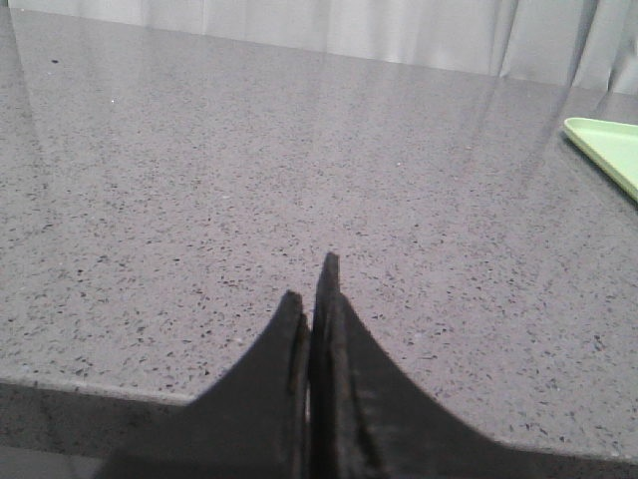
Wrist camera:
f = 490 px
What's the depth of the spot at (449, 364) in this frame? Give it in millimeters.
199mm

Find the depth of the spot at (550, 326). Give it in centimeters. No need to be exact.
23cm

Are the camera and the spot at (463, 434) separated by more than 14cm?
No

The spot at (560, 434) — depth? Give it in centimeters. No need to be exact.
18cm

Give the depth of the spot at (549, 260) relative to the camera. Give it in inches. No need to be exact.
11in

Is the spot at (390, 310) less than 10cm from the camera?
No

